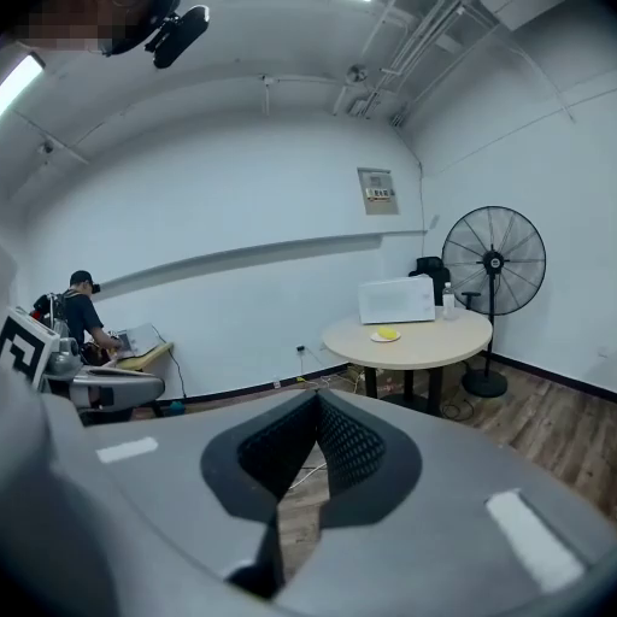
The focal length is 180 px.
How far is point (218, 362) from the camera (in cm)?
168.3
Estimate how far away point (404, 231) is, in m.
1.934
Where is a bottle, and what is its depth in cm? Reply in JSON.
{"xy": [448, 300], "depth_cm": 88.5}
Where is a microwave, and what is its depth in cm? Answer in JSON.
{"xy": [393, 300], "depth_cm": 105.2}
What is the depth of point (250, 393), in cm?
176.1
